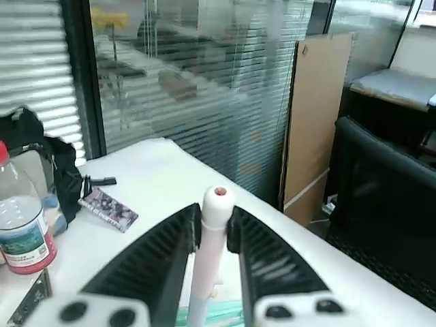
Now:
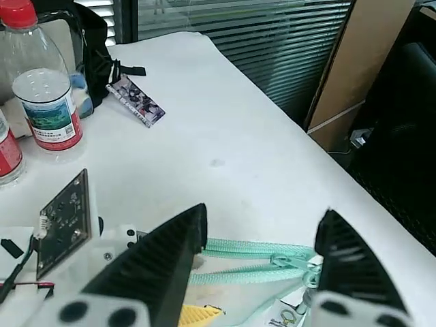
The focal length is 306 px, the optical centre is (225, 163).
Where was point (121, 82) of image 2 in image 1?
[93, 195]
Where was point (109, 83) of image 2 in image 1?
[81, 197]
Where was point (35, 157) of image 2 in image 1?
[9, 284]
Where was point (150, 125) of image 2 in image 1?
[125, 230]
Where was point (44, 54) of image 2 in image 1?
[15, 184]
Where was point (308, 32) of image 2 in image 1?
[263, 119]
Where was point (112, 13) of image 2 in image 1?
[81, 135]
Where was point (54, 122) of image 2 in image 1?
[27, 245]
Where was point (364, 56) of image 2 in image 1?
[315, 131]
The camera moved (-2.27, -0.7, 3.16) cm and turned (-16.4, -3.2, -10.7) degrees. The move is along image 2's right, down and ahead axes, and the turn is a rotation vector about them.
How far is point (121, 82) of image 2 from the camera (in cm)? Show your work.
Match in image 1: (93, 195)
Lens distortion: small
Corrected for the turn = (93, 195) rotated by (16.4, 3.2, 10.7) degrees = (115, 84)
Parallax in x = 115 − 121 = -6 px, too small to triangulate
Estimated depth ≈ 55.3 cm
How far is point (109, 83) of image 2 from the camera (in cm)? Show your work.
Match in image 1: (81, 197)
Lens distortion: small
Corrected for the turn = (81, 197) rotated by (16.4, 3.2, 10.7) degrees = (103, 84)
Parallax in x = 103 − 109 = -6 px, too small to triangulate
Estimated depth ≈ 53.3 cm
